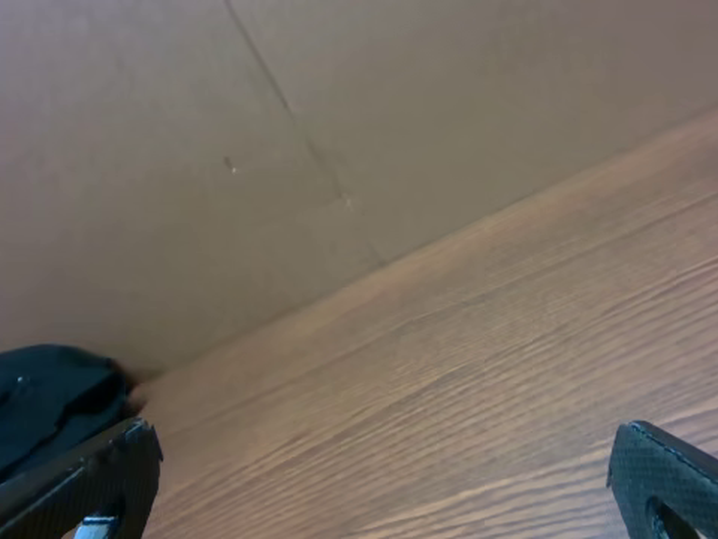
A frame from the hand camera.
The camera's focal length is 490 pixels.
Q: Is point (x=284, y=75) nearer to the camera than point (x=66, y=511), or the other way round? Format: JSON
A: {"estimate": "point (x=66, y=511)"}
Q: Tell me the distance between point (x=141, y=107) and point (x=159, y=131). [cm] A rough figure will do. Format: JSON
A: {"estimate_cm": 3}
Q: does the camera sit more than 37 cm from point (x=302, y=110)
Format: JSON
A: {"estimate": true}
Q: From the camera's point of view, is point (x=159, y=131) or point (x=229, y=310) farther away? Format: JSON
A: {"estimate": "point (x=229, y=310)"}
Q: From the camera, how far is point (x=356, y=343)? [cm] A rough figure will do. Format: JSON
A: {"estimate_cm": 56}
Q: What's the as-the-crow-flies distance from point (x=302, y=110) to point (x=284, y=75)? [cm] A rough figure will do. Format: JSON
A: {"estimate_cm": 4}
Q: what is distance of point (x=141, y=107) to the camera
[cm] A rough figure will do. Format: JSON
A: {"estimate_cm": 57}
